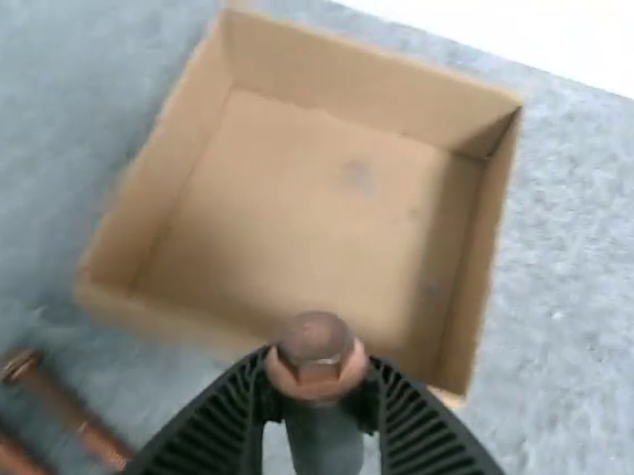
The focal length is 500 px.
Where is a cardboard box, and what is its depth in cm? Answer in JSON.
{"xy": [314, 171], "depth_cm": 27.4}
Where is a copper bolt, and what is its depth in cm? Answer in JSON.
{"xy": [12, 458], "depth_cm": 20.3}
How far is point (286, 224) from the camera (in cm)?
26.0
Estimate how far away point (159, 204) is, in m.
0.236
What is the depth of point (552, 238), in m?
0.276
